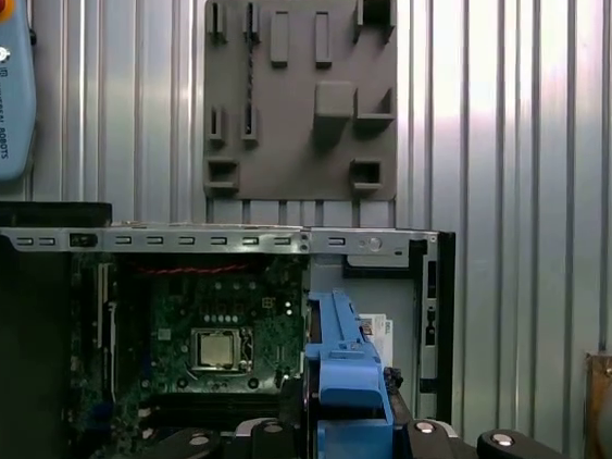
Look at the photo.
Who's farther from the camera here, the spot at [212, 407] or the spot at [207, 455]? Tell me briefly.
Answer: The spot at [212, 407] is further away.
Who's farther from the camera here, the spot at [41, 87] or the spot at [440, 308]? Tell me briefly.
Answer: The spot at [41, 87] is further away.
Who's farther from the camera here, the spot at [607, 433] or the spot at [142, 232]? Tell me briefly.
Answer: The spot at [607, 433] is further away.
Would you say the spot at [95, 52] sits under 1 m away from the camera? Reply YES or NO.
Answer: YES
What is the true 3D distance from the spot at [41, 87] to the spot at [607, 433]? Tell me briefly.
Answer: roughly 0.713 m
